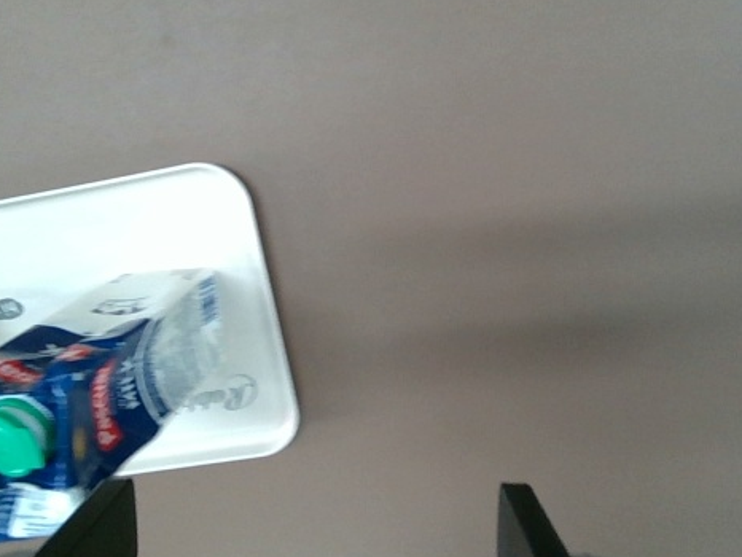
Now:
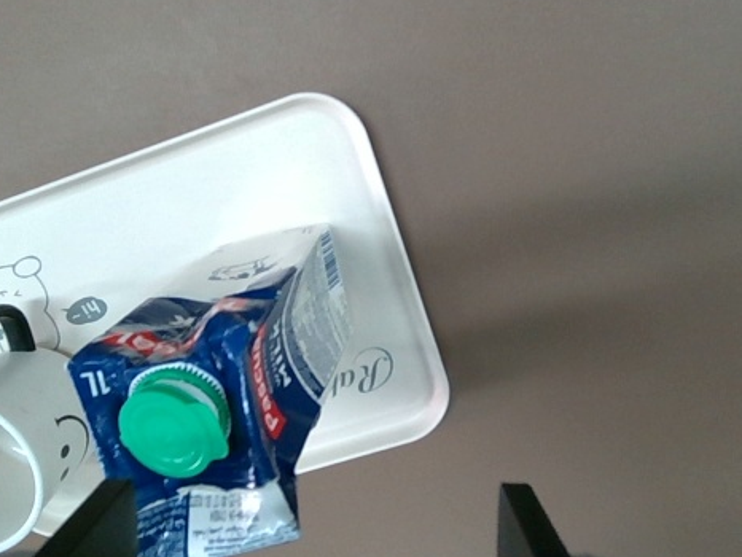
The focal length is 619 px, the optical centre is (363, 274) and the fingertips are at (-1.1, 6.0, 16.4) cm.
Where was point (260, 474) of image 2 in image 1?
[67, 481]
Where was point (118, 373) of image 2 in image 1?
out of view
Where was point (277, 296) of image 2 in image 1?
[118, 347]
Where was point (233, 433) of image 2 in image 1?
[55, 450]
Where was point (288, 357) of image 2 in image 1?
[140, 385]
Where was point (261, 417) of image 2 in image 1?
[90, 436]
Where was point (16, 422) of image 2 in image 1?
out of view
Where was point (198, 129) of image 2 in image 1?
[108, 179]
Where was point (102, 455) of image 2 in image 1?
out of view
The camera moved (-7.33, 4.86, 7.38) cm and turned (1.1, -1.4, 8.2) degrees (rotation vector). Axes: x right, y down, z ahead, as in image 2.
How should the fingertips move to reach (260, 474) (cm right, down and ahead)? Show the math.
Same point in image 1: (67, 481)
Lens distortion: small
With the camera's turn undone = (67, 481) rotated by (-1.1, 1.4, -8.2) degrees = (116, 531)
Shift in x = 116 - 260 = -144 px
Pixels from centre = 116 - 363 = -247 px
Depth = (focal length × move right - pixels from centre × move ahead) / shift = (619 × (-7.33) - (-247) × 7.38) / (-144) = (-4537.27 - (-1822.86)) / (-144) = -2714.41 / (-144) = 18.9 cm
Right of the camera = (x - centre x) × depth / focal length = (260 - 363) × 18.9 / 619 = -3.1 cm
Down from the camera = (y - centre y) × depth / focal length = (474 - 274) × 18.9 / 619 = 6.1 cm
Offset = (right, down, depth) - fingertips = (-3.1, 6.1, 18.9) - (-1.1, 6.0, 16.4) = (-2.0, 0.1, 2.5) cm
Would closing now pinch that exact spot? no
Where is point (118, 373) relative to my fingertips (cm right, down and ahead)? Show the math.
Same point in image 1: out of view, so can't triangulate
Estimated depth ≈ 19.5 cm
Right of the camera = (x - centre x) × depth / focal length = (118 - 363) × 19.5 / 619 = -7.7 cm
Down from the camera = (y - centre y) × depth / focal length = (373 - 274) × 19.5 / 619 = 3.1 cm
Offset = (right, down, depth) - fingertips = (-7.7, 3.1, 19.5) - (-1.1, 6.0, 16.4) = (-6.6, -2.9, 3.1) cm
Would closing now pinch that exact spot? no
